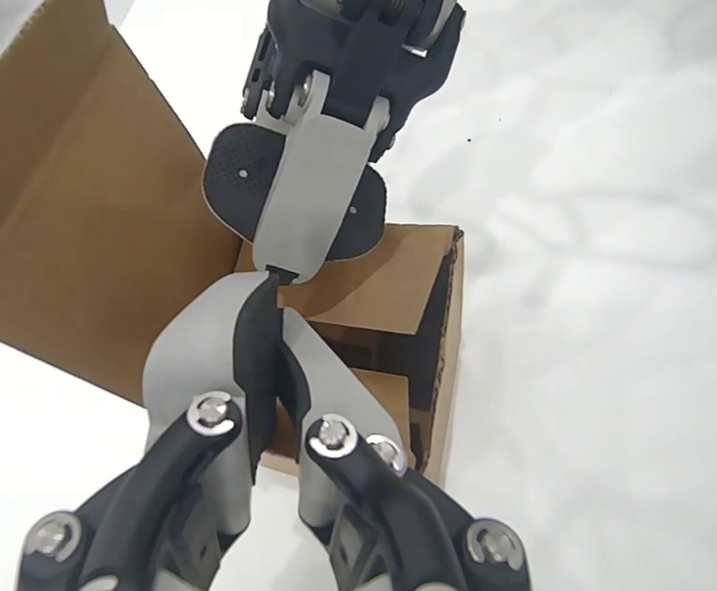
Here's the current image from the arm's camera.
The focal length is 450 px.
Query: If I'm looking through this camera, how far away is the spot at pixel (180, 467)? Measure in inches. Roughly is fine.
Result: It's 3 in away.
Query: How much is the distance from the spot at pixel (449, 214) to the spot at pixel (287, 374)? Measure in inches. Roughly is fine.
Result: approx 7 in
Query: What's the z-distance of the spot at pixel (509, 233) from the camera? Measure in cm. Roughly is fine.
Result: Maybe 24 cm.
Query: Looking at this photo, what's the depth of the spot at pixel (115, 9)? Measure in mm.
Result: Maybe 1939 mm.
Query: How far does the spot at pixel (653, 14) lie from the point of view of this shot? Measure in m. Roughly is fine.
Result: The spot at pixel (653, 14) sits about 0.30 m away.
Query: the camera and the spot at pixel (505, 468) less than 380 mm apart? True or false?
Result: True
